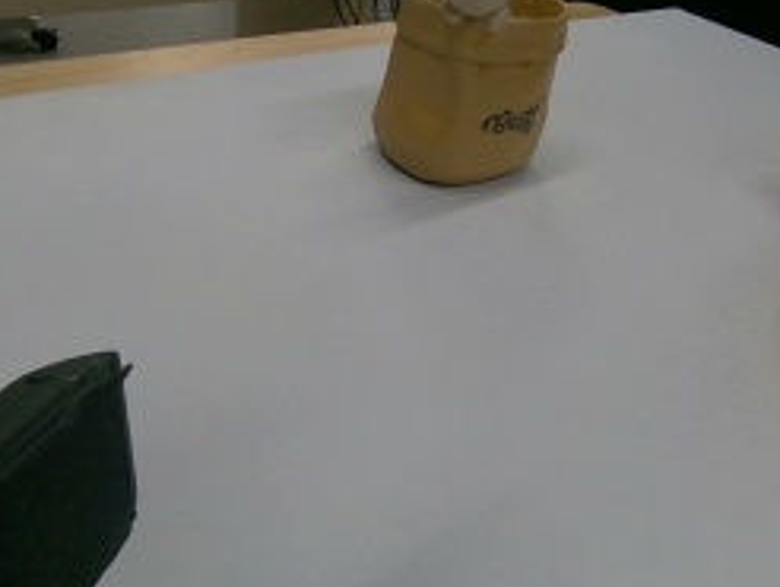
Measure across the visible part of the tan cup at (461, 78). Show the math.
Real span: about 7.7 cm
Endpoints: (387, 60), (547, 100)
Span in the image = sqrt((547 - 387)^2 + (100 - 60)^2) = 165 px
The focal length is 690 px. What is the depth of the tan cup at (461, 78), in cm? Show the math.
Depth = focal length * real span / span in the image = 690 * 7.7 / 165 = 32.2 cm
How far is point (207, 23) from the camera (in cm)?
215.2
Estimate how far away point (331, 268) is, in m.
0.27
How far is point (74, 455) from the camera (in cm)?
7.5
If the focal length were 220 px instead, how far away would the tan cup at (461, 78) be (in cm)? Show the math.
Depth = focal length * real span / span in the image = 220 * 7.7 / 165 = 10.3 cm
